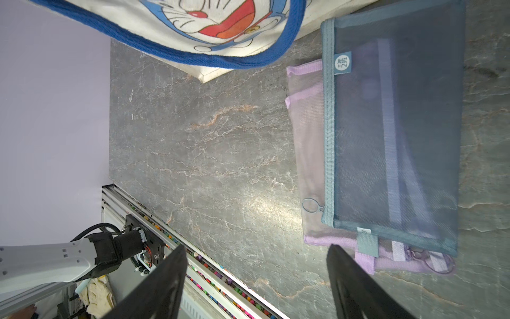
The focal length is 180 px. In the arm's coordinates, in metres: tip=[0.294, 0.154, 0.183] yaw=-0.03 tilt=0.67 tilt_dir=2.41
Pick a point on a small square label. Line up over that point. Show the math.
Small square label: pixel (342, 58)
Going straight down, the gripper lands at: (322, 191)
Offset right in the picture ≈ 0.023 m
Offset up in the picture ≈ 0.148 m
Picture right, in the arm's axes = (cos(yaw), sin(yaw)) = (cos(-0.03), sin(-0.03)) = (1.000, -0.030)
Picture up, in the arm's axes = (-sin(yaw), cos(yaw)) = (0.030, 1.000)
Move = offset right × picture right + offset up × picture up = 0.023 × (1.000, -0.030) + 0.148 × (0.030, 1.000) = (0.027, 0.147) m
Target = tip + move = (0.294, 0.154) + (0.027, 0.147) = (0.321, 0.301) m
Distance to move = √(0.027² + 0.147²) = 0.149 m
Lined up already (within 0.02 m)? 0.149 ≥ 0.02, so no
